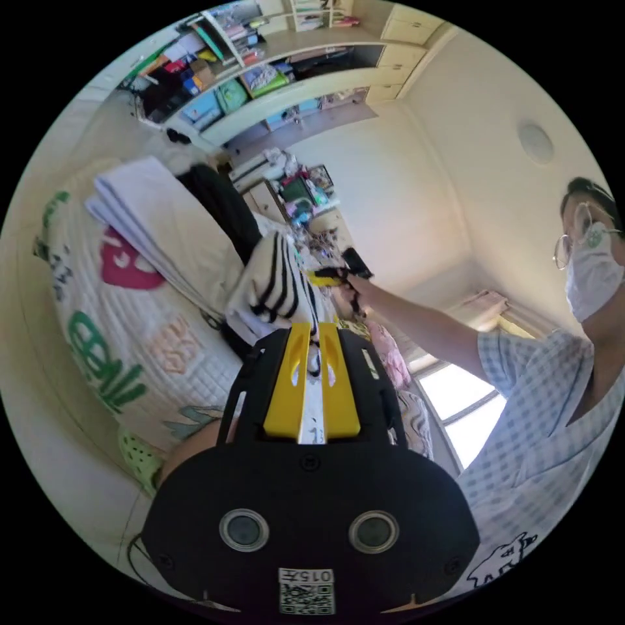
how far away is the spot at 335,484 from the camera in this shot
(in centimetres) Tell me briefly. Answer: The distance from the camera to the spot at 335,484 is 4.0 cm.
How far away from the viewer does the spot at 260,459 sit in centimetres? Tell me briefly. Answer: The spot at 260,459 appears at a camera distance of 4.6 cm.
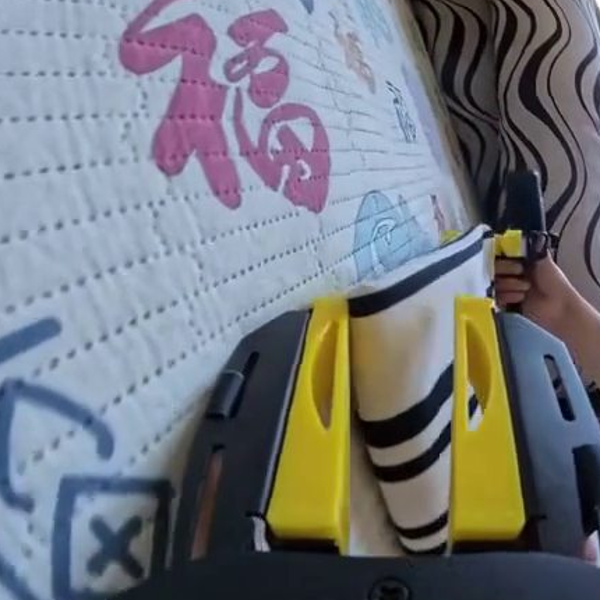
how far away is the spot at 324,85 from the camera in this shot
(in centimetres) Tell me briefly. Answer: The distance from the camera to the spot at 324,85 is 22.2 cm.
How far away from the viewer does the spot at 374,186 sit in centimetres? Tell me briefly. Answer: The spot at 374,186 appears at a camera distance of 25.3 cm.
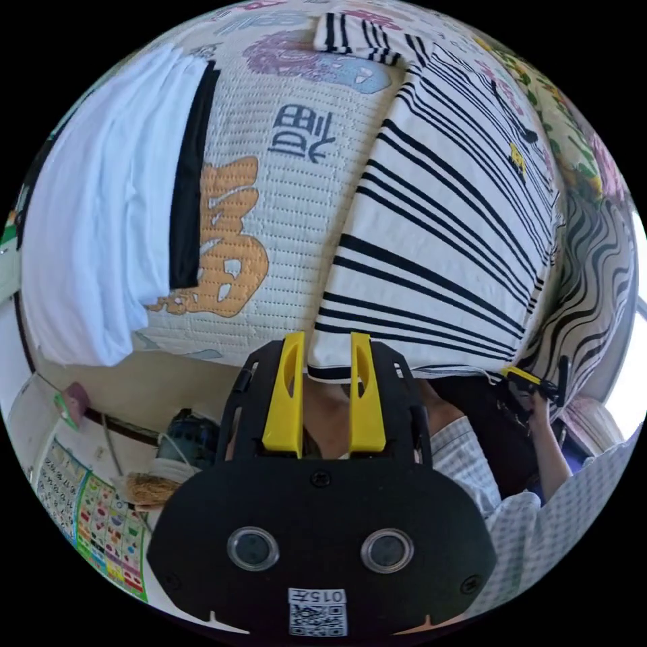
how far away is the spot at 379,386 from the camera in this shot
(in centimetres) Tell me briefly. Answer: The distance from the camera to the spot at 379,386 is 8.3 cm.
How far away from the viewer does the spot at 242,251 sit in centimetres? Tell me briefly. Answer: The spot at 242,251 appears at a camera distance of 16.2 cm.
